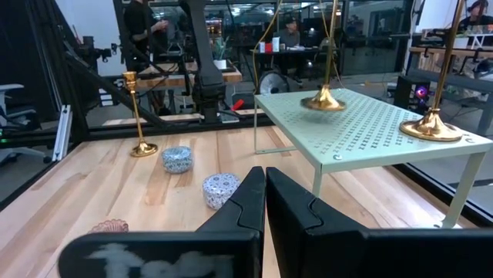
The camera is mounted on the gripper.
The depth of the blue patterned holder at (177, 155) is 51.1cm.
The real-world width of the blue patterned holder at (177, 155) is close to 5.7cm.
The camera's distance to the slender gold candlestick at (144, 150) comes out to 62.0cm.
